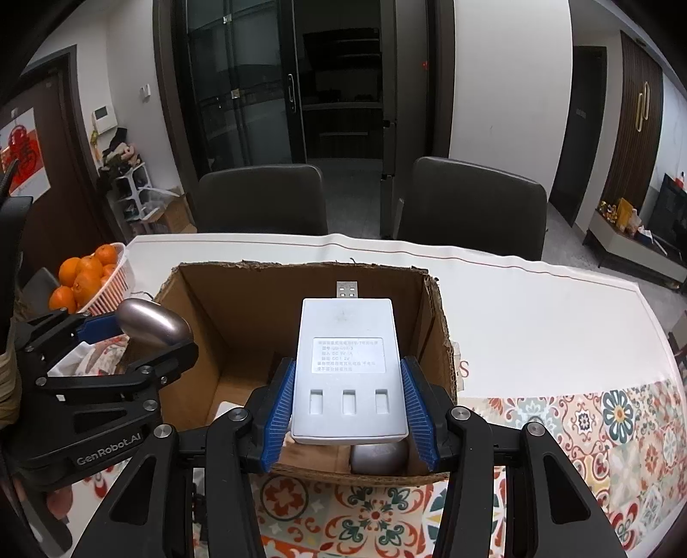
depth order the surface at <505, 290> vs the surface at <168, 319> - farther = the surface at <505, 290>
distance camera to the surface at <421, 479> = 3.9 inches
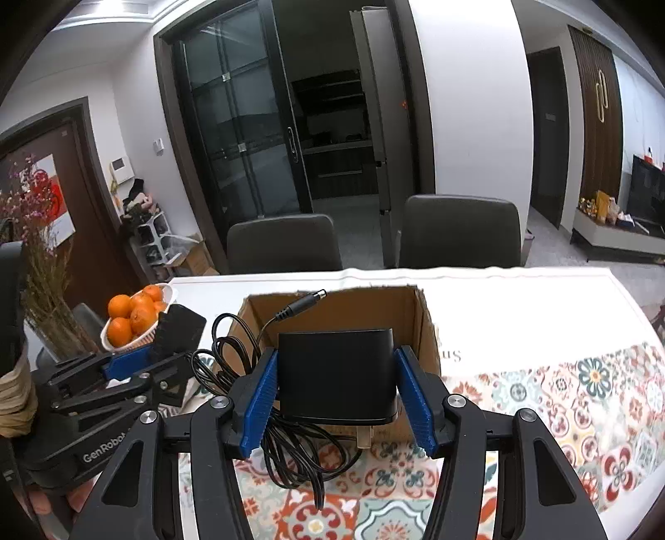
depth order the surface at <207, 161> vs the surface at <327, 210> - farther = the surface at <327, 210>
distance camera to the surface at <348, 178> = 122.7 inches
